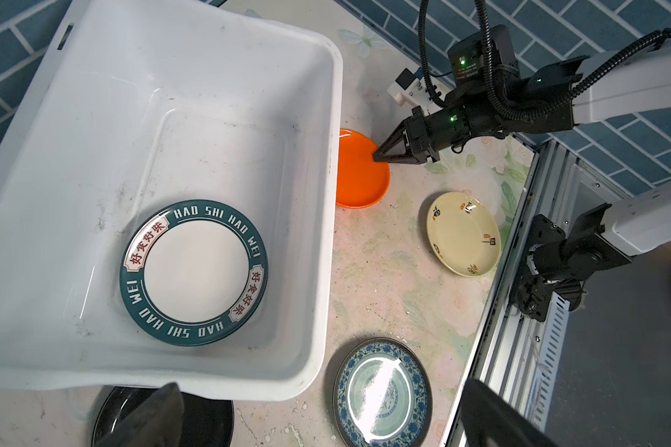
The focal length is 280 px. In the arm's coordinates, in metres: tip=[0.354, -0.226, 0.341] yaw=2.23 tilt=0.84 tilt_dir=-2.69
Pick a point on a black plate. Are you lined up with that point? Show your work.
Black plate: pixel (208, 418)
Spot straight below the gripper: (264, 354)
Offset right in the picture ≈ -0.063 m
Offset up in the picture ≈ -0.066 m
Picture right, in the arm's axes = (cos(yaw), sin(yaw)) = (cos(2.23), sin(2.23)) = (-0.612, 0.790)
Picture up, in the arm's axes = (-sin(yaw), cos(yaw)) = (-0.790, -0.612)
Move = offset right * picture right + offset up * picture up = -0.063 * (-0.612, 0.790) + (-0.066) * (-0.790, -0.612) = (0.091, -0.009) m
Target = tip + move = (0.354, -0.226) + (0.091, -0.009) = (0.445, -0.235) m
Distance to move = sqrt(0.091^2 + (-0.009)^2) = 0.091 m
Lined up (within 0.02 m)? 0.091 >= 0.02, so no
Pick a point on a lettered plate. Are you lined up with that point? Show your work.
Lettered plate: pixel (194, 271)
Spot straight below the gripper: (264, 354)
Offset right in the picture ≈ -0.101 m
Offset up in the picture ≈ 0.100 m
Picture right, in the arm's axes = (cos(yaw), sin(yaw)) = (cos(2.23), sin(2.23)) = (-0.612, 0.790)
Picture up, in the arm's axes = (-sin(yaw), cos(yaw)) = (-0.790, -0.612)
Move = offset right * picture right + offset up * picture up = -0.101 * (-0.612, 0.790) + 0.100 * (-0.790, -0.612) = (-0.017, -0.141) m
Target = tip + move = (0.354, -0.226) + (-0.017, -0.141) = (0.337, -0.367) m
Distance to move = sqrt((-0.017)^2 + (-0.141)^2) = 0.142 m
Lined up (within 0.02 m)? 0.142 >= 0.02, so no
